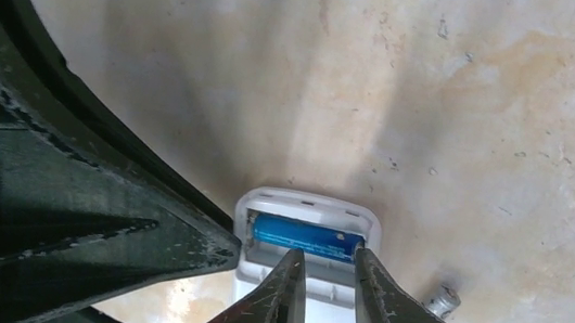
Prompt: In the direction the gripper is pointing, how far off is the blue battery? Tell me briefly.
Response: 1.7 cm.

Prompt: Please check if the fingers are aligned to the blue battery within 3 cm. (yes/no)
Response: Yes

